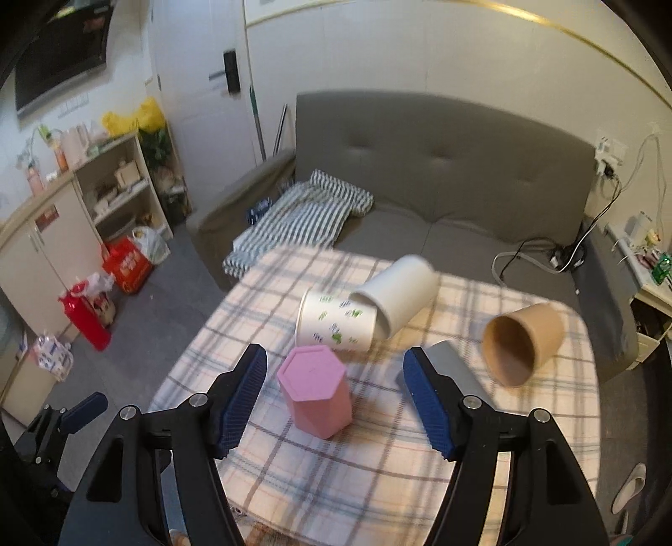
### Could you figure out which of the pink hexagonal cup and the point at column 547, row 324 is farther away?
the point at column 547, row 324

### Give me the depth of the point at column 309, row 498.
0.180 meters

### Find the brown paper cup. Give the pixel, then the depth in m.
column 523, row 344, 0.276 meters

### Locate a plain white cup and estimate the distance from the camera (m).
column 399, row 296, 0.279 meters

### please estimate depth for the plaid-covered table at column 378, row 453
0.211 meters

